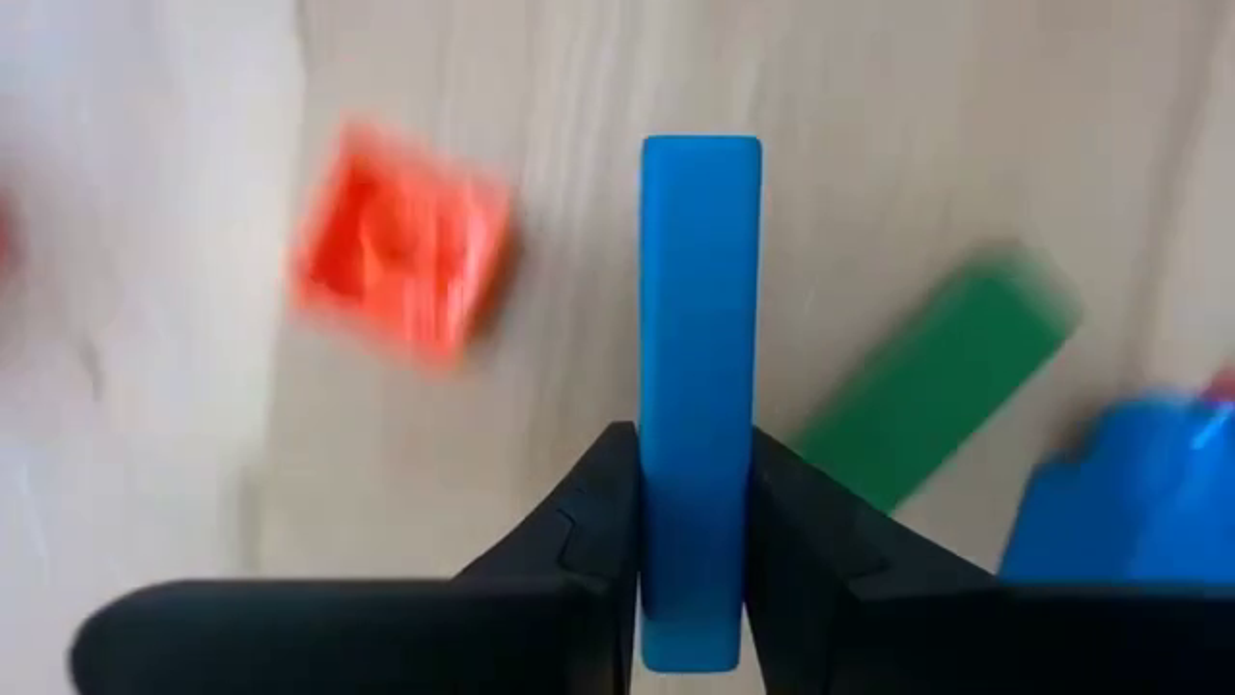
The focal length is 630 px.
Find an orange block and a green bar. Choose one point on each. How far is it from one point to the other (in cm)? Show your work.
Orange block: pixel (404, 244), depth ≈ 11.3 cm
Green bar: pixel (934, 377), depth ≈ 12.8 cm
Difference in the image plane ≈ 10.6 cm
Depth difference = 12.8 − 11.3 = 1.5 cm
Straight-line distance = √(difference in the image plane² + depth difference²) = √(10.6² + 1.5²) = 10.7 cm
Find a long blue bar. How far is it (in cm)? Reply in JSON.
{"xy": [699, 348], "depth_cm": 8.1}
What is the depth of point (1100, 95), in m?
0.14
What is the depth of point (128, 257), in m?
0.13
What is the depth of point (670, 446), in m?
0.08
